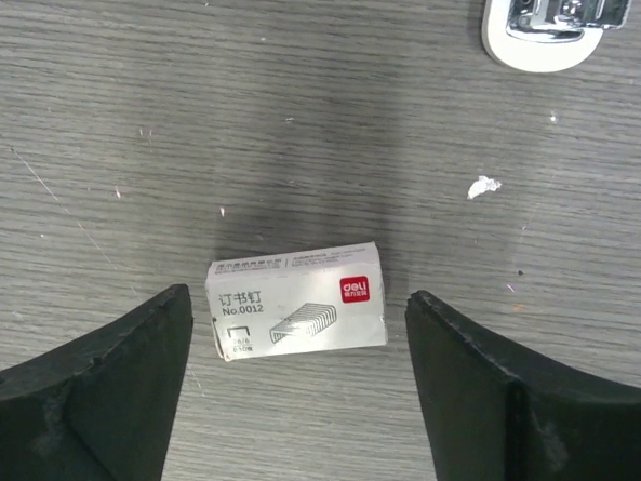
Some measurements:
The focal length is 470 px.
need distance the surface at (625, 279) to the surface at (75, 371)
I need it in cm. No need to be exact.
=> That's roughly 16 centimeters.
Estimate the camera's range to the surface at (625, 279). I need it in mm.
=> 157 millimeters.
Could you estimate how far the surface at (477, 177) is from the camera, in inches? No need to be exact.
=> I'd say 6 inches.
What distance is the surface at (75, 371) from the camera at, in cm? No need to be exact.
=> The surface at (75, 371) sits about 8 centimeters away.
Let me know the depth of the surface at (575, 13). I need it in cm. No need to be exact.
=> 11 centimeters.
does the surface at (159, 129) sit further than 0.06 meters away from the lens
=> Yep
